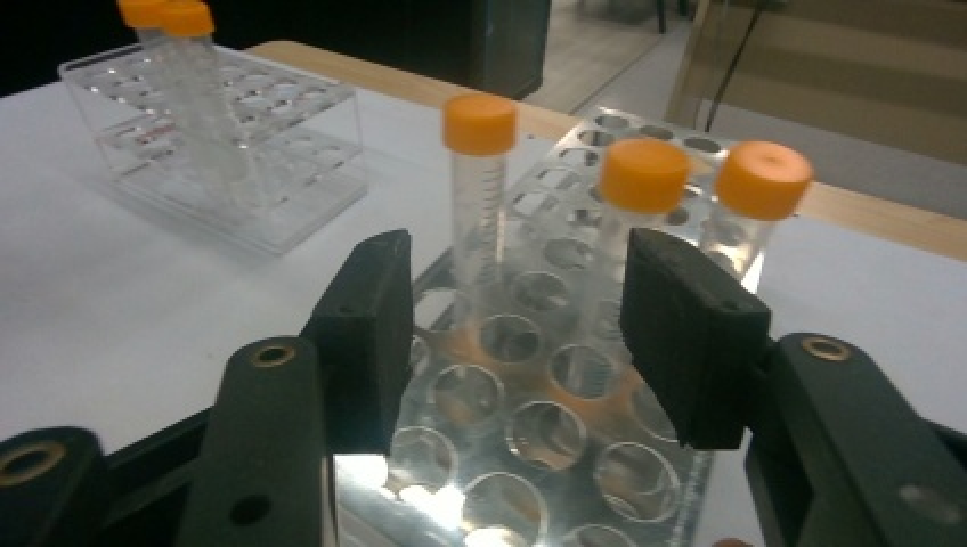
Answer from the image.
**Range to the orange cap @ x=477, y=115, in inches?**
5.2 in

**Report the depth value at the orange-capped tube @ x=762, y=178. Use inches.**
4.7 in

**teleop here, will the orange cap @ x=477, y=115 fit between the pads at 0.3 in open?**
No

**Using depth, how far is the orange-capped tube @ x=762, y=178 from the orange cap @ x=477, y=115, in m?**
0.073 m

